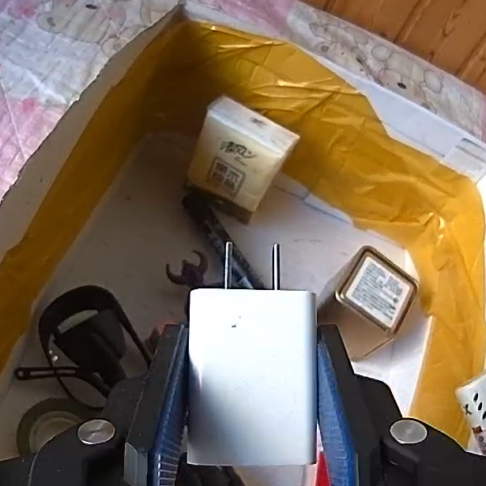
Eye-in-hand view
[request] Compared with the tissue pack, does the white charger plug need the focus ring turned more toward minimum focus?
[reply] yes
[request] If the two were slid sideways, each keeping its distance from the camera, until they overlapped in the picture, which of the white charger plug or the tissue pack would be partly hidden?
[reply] the tissue pack
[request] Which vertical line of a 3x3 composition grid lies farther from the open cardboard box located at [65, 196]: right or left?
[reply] right
